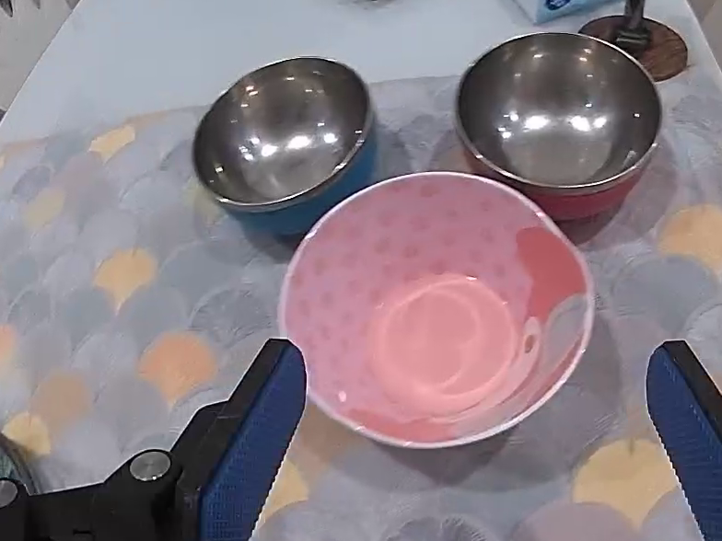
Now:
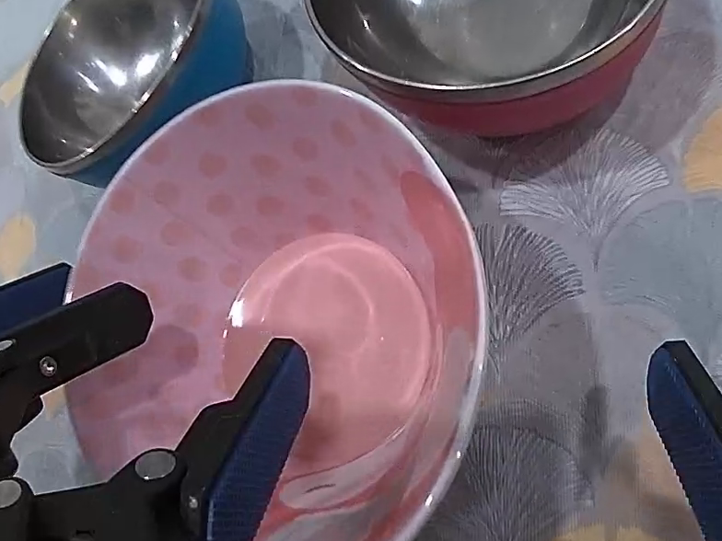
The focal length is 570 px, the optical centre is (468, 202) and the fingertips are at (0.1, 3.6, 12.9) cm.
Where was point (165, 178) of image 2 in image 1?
[356, 223]
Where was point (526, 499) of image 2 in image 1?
[579, 426]
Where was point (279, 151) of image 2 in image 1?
[435, 214]
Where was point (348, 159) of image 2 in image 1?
[482, 221]
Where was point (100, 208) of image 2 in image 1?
[311, 237]
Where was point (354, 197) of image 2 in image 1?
[474, 247]
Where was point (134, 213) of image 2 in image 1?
[331, 244]
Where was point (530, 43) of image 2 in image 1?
[567, 168]
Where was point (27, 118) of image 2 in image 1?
[203, 168]
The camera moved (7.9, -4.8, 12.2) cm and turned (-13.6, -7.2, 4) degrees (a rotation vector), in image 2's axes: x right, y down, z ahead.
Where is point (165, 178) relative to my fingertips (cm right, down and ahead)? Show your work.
In image 1: (356, 223)
Lens distortion: too large to triangulate
Estimated depth ≈ 17.0 cm
Right of the camera ≈ -10.1 cm
Down from the camera ≈ -0.8 cm
From the fingertips = (right, down, depth) - fingertips = (-10.1, -0.8, 17.0) - (0.1, 3.6, 12.9) = (-10.2, -4.4, 4.1) cm
Would the fingertips close on that exact spot? no
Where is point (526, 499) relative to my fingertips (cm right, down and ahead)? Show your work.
In image 1: (579, 426)
Lens distortion: large, but it mostly cancels out here
Corrected for the turn = (579, 426) rotated by (13.6, 7.2, -4) degrees = (657, 275)
Shift in y = 275 - 499 = -224 px
Pixels from centre = 275 - 202 = 73 px
Depth = (focal length · move down - pixels from centre · move ahead) / shift = (570 · (-4.8) - 73 · 12.2) / (-224) = (-2736 - 890.6) / (-224) = -3626.6 / (-224) = 16.2 cm
Right of the camera ≈ 1.8 cm
Down from the camera ≈ 9.4 cm
From the fingertips = (right, down, depth) - fingertips = (1.8, 9.4, 16.2) - (0.1, 3.6, 12.9) = (1.7, 5.8, 3.3) cm
Would the fingertips close on that exact spot? no
